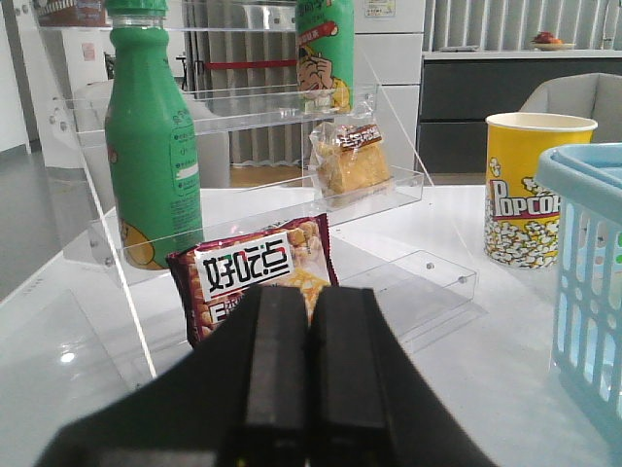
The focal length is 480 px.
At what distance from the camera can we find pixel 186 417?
0.220 feet

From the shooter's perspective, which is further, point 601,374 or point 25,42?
point 25,42

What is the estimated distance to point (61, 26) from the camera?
419 millimetres

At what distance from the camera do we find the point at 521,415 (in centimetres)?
36.4

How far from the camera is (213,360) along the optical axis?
8.2 cm

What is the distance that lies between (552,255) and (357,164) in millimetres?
283

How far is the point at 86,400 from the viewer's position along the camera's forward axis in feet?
1.264

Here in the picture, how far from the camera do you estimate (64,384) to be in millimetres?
403

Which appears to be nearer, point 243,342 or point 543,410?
point 243,342

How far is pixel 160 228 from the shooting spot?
367mm

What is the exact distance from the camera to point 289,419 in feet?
0.234

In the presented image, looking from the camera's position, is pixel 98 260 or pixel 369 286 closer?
pixel 98 260

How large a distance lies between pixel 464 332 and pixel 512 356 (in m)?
0.051

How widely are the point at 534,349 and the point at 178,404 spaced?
44.6 cm

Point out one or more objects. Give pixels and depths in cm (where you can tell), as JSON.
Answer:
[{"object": "green bottle", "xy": [151, 146], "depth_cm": 34.5}, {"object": "bread", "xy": [352, 161], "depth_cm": 49.2}, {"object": "popcorn cup", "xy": [530, 190]}, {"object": "maroon-edged snack packet", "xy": [258, 277]}]

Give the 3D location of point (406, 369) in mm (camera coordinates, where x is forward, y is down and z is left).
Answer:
(85, 28, -17)

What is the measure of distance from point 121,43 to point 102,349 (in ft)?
0.923

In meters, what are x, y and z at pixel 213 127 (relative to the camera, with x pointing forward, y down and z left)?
(0.412, -0.072, 0.085)
